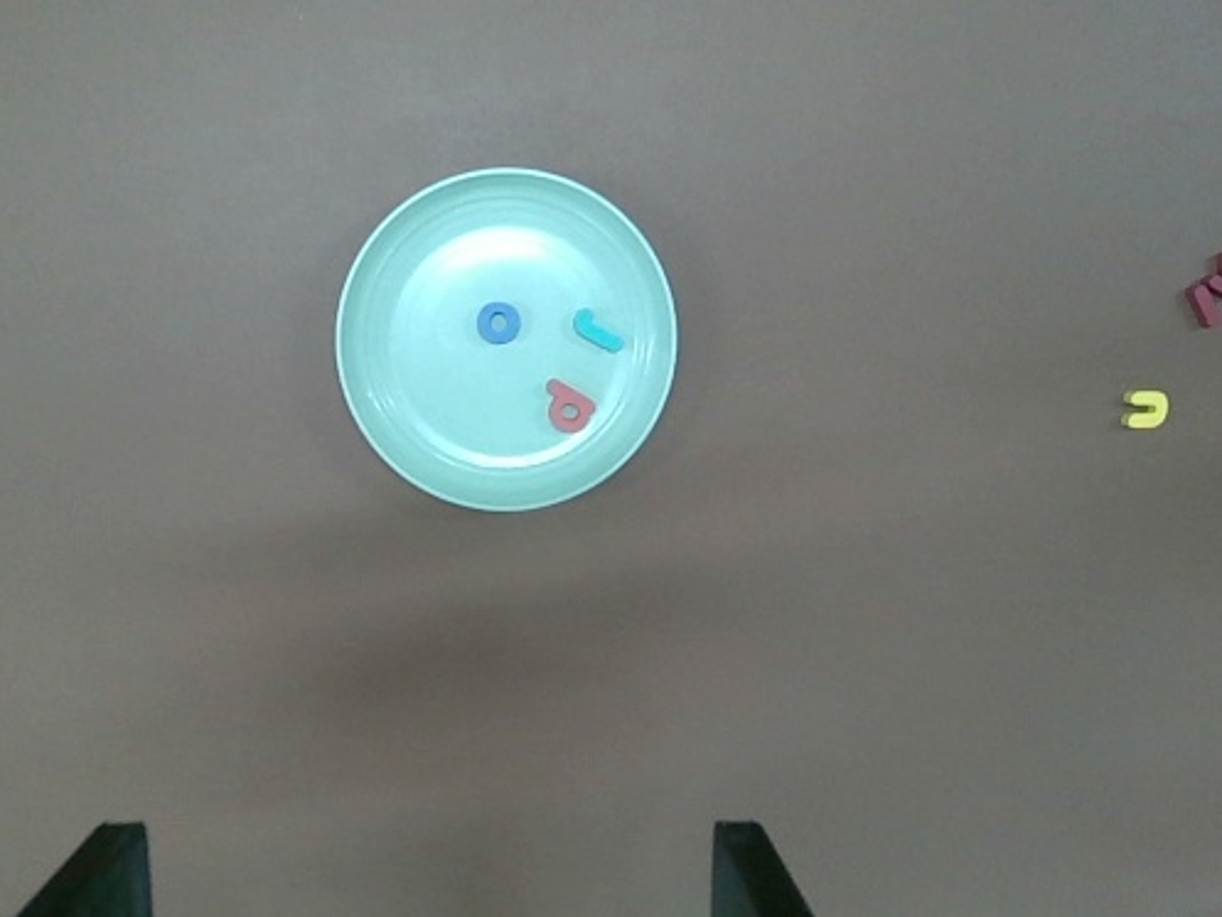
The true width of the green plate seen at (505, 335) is twenty centimetres.
